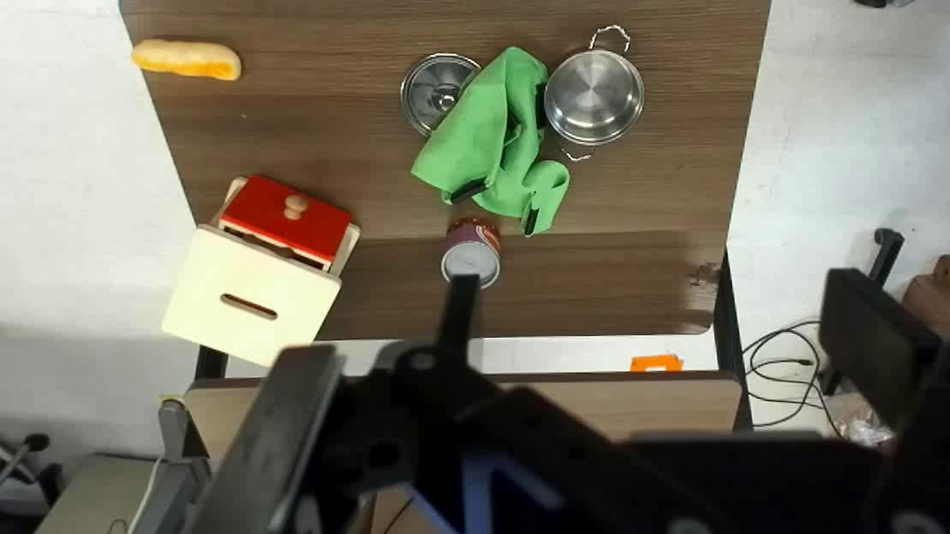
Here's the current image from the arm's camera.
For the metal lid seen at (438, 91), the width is 6cm.
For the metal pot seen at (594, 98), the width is 10cm.
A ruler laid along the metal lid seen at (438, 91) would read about 8cm.
